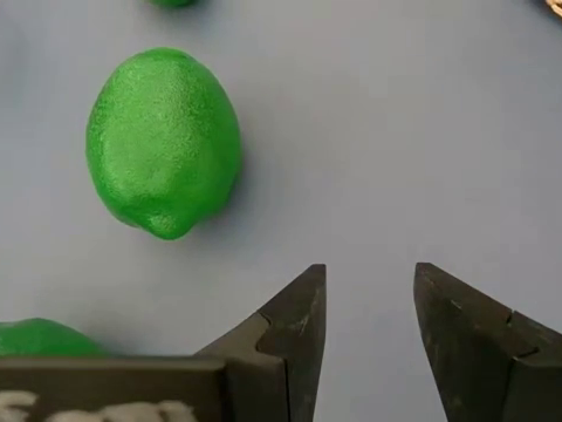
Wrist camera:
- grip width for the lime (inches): 2.7
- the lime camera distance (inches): 6.0
